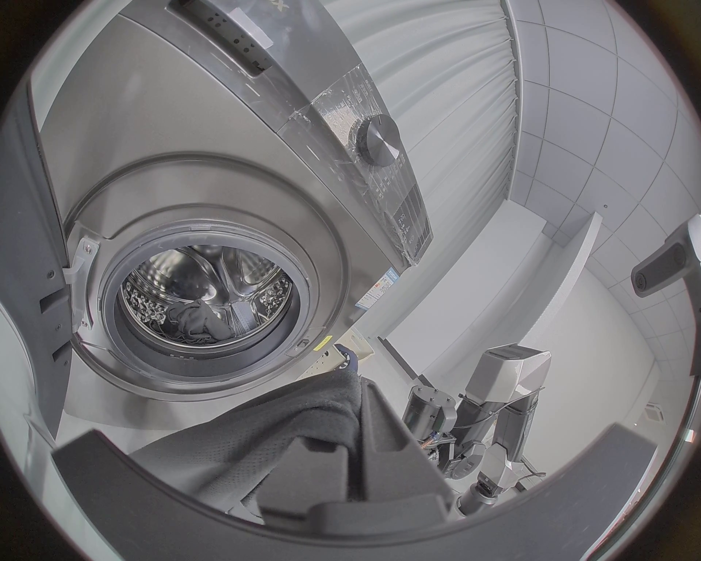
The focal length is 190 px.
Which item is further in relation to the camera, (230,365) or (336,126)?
(230,365)

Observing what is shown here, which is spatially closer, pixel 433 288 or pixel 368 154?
pixel 368 154

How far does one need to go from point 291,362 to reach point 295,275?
259mm

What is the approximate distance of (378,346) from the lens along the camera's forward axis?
2444 mm

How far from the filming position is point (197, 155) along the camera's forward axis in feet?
0.375

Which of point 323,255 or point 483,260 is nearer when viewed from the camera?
point 323,255

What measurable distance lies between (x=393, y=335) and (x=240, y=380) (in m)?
2.436

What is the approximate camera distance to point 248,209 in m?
0.179

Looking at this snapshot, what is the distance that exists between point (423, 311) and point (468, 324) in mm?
624

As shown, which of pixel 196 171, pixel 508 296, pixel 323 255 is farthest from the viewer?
pixel 508 296

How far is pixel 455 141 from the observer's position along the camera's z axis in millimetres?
978

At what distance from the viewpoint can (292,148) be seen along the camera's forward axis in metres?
0.152

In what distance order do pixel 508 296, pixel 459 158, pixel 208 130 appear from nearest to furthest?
1. pixel 208 130
2. pixel 459 158
3. pixel 508 296

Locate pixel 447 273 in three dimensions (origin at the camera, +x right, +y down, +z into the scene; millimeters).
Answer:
(1333, -91, 2430)

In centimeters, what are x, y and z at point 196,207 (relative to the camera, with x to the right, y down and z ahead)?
(-14.9, -7.0, 14.6)

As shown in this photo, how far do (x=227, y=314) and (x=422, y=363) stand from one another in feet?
8.054

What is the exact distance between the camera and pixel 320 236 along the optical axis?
0.253 meters

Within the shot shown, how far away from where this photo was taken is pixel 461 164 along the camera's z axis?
1157mm

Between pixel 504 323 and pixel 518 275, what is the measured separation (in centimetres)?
67.1

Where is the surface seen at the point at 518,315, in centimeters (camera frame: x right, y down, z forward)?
(220.0, 46.8, 193.5)

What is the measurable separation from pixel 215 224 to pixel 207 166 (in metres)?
0.057

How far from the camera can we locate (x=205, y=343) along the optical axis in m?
0.359

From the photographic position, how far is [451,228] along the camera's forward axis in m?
1.697
